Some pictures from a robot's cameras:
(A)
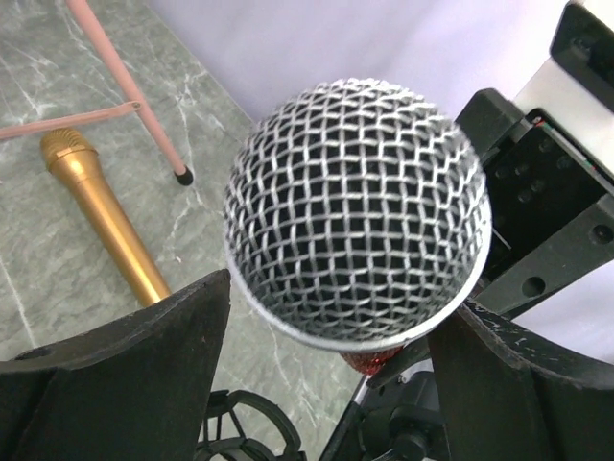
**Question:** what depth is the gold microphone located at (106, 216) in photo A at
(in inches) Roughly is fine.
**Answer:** 17 inches.

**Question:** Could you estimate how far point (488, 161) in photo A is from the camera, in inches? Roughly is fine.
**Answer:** It's 7 inches away.

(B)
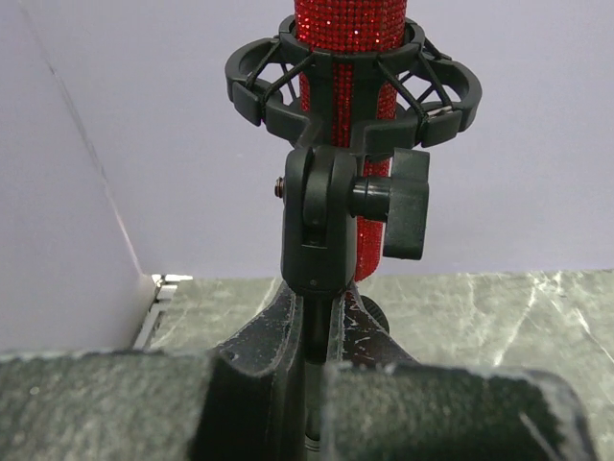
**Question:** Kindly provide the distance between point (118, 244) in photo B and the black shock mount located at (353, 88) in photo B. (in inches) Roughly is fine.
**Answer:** I'd say 16 inches.

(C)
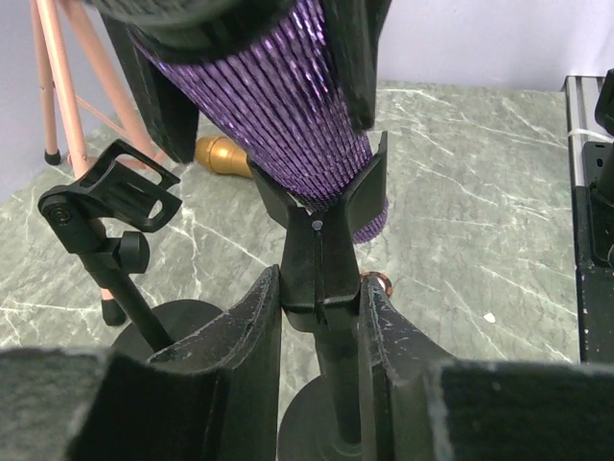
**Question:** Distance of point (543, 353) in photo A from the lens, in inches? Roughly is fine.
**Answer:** I'd estimate 3 inches.

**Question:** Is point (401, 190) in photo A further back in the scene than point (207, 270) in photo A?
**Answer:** no

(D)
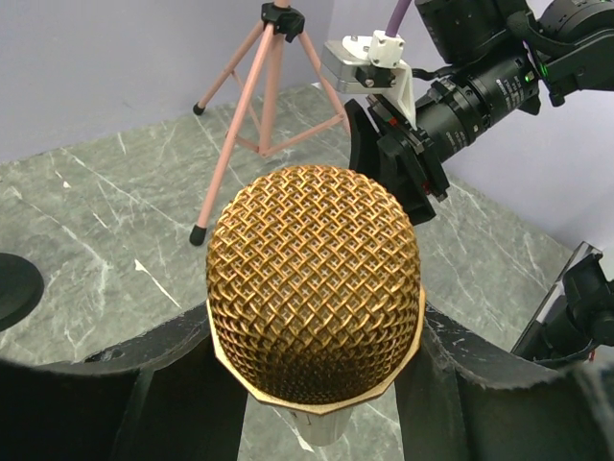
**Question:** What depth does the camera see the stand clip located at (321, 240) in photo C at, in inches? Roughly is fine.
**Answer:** Around 6 inches.

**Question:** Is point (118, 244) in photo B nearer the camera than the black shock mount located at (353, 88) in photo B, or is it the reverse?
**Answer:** The black shock mount located at (353, 88) in photo B is closer to the camera.

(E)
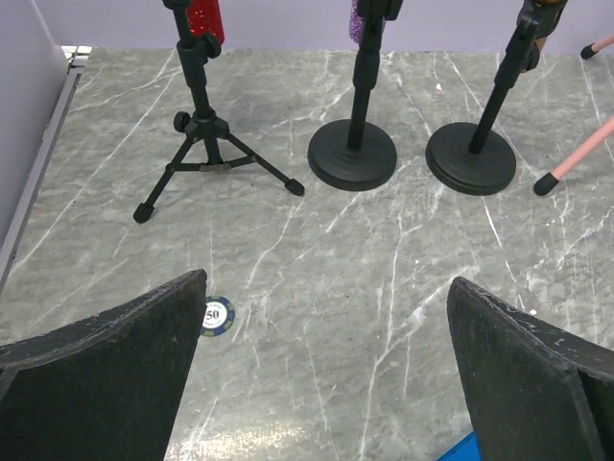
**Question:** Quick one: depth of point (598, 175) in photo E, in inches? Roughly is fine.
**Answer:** I'd estimate 20 inches.

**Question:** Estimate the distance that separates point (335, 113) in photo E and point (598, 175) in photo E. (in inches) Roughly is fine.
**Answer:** My estimate is 14 inches.

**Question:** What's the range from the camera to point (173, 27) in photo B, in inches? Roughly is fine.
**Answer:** About 14 inches.

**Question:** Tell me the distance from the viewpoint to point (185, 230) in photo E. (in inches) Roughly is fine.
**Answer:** It's roughly 18 inches from the lens.

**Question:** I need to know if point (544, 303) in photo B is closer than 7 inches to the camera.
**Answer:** no

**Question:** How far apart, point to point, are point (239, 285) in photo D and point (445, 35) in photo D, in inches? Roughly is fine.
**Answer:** Straight line: 12 inches.

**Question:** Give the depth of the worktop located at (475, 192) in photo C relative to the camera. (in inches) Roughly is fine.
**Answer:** The camera is 18 inches from the worktop located at (475, 192) in photo C.

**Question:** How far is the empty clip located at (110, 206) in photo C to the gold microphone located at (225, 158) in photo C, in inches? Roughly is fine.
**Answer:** I get 12 inches.

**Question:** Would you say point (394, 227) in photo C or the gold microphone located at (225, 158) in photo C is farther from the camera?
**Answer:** The gold microphone located at (225, 158) in photo C.

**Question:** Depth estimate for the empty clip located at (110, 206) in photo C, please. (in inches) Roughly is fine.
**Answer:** The depth is 10 inches.

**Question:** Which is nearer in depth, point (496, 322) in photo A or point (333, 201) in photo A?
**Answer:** Point (333, 201) in photo A is in front.

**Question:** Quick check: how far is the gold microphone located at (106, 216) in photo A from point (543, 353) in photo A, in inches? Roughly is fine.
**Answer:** Best guess: 17 inches.

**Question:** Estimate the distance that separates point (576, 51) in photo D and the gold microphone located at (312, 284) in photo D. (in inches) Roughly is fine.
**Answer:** Best guess: 12 inches.

